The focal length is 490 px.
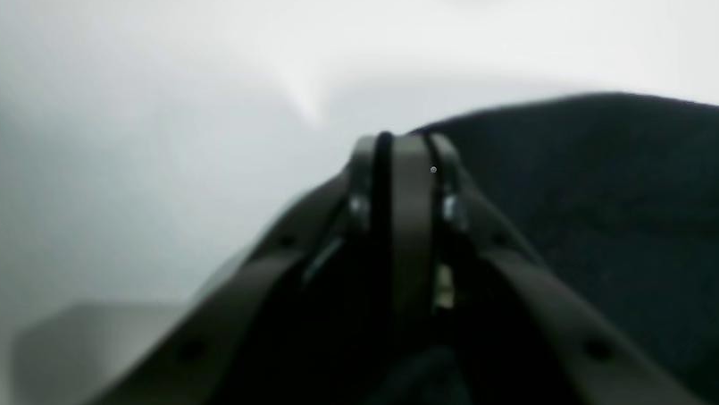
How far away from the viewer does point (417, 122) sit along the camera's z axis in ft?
0.538

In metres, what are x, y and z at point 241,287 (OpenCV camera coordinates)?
(-0.018, 0.013, 0.077)

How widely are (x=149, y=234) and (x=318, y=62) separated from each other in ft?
0.263

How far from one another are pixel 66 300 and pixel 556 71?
180 mm

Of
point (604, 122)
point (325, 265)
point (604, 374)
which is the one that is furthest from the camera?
point (604, 122)

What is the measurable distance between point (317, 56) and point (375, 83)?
0.022 metres

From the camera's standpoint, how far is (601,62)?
0.162 meters

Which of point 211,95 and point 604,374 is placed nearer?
point 604,374

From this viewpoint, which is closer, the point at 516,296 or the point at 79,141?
the point at 516,296

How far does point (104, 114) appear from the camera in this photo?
0.169 meters

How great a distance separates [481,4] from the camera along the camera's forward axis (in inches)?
6.59

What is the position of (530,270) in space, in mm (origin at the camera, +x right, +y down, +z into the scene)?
(28, 11, 78)

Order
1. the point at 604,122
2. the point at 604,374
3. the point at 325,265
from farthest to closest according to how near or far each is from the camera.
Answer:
1. the point at 604,122
2. the point at 325,265
3. the point at 604,374

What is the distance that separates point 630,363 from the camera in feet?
0.197

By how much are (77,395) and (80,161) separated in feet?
0.243

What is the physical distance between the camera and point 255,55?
0.169 metres

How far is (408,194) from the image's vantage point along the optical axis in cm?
10.2

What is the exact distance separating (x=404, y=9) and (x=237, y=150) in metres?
0.077

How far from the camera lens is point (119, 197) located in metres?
0.166

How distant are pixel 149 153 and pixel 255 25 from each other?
0.057 m

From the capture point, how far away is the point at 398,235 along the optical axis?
10.0cm

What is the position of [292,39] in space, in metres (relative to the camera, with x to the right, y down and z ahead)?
(-0.023, -0.057, 0.169)

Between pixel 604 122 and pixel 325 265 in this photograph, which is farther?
pixel 604 122
